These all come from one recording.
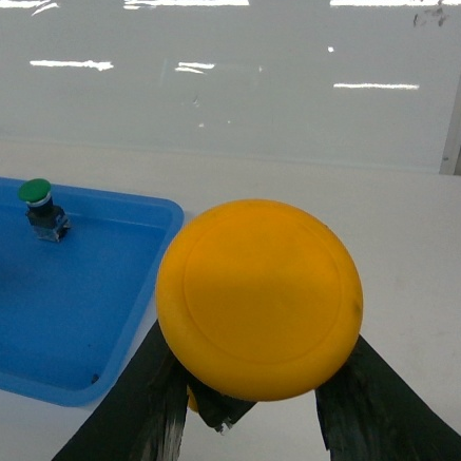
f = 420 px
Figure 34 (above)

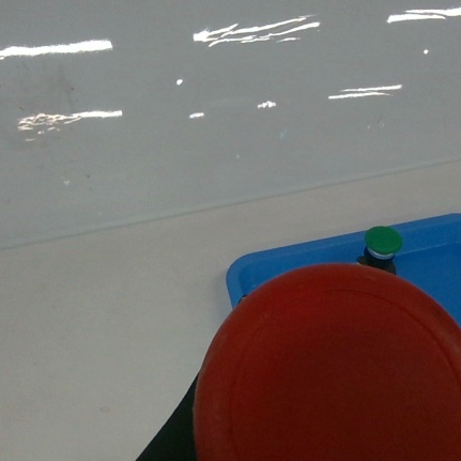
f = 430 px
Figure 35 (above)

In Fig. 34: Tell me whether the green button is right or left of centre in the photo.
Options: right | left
left
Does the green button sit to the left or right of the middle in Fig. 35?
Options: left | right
right
